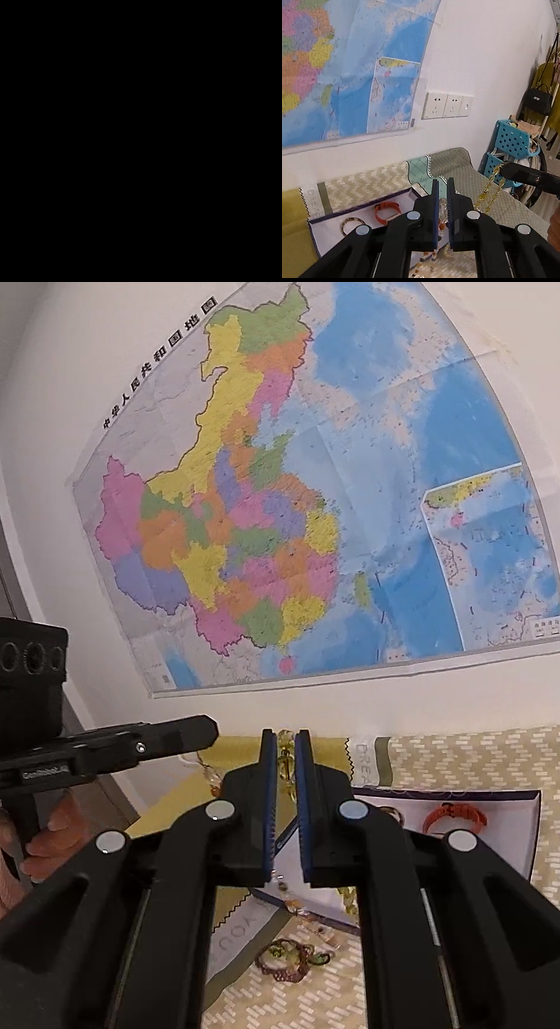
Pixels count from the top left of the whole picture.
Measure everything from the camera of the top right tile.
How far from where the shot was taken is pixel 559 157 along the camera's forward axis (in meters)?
0.905

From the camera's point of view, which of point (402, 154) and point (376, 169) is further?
point (402, 154)

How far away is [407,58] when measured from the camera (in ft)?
1.236

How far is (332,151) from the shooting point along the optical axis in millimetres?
360

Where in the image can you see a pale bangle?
(351, 224)

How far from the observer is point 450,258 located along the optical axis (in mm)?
291

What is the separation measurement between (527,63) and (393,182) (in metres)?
1.111

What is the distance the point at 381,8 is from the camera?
0.871 feet

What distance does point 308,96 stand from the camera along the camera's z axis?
0.269 meters

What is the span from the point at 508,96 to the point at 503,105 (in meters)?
0.066

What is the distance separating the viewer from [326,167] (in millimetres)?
364

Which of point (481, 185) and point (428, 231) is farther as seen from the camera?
point (481, 185)

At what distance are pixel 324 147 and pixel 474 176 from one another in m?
0.514

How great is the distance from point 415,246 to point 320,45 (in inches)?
13.67

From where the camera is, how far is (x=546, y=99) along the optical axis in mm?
863

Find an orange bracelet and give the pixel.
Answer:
(387, 211)

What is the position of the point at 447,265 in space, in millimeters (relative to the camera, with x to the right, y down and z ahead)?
(49, 273, 274)

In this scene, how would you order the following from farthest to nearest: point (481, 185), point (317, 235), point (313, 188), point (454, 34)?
point (481, 185) → point (454, 34) → point (313, 188) → point (317, 235)

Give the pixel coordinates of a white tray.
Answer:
(367, 207)

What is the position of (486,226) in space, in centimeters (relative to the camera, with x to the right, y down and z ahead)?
(3.0, 4.2, 6.5)
